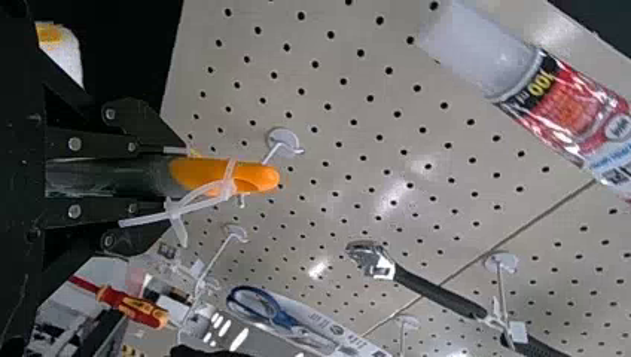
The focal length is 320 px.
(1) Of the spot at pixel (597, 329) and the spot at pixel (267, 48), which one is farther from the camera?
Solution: Probably the spot at pixel (597, 329).
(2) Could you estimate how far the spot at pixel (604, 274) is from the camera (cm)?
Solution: 34.9 centimetres from the camera.
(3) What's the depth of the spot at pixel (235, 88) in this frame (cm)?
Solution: Looks like 31.7 centimetres.
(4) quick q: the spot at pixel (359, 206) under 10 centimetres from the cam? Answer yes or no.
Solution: no
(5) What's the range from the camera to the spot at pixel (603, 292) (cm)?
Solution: I'd say 36.4 centimetres.
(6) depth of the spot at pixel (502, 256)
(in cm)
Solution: Maybe 36.3 centimetres.
